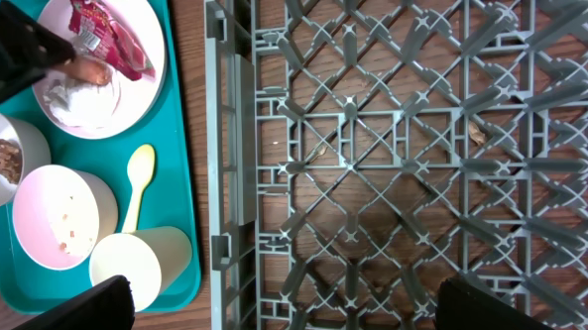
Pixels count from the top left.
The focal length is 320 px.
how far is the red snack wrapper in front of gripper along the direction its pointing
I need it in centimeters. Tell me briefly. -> Close to 31.3 cm.
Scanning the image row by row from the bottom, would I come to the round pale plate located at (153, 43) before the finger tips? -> No.
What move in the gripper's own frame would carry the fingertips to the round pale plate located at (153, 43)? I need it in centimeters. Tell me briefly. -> Should be 15.1 cm left, 5.9 cm up and 32.2 cm forward.
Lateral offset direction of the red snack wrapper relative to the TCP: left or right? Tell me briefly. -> I'd say left.
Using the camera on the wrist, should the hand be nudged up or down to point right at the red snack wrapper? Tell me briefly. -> Needs to go up.
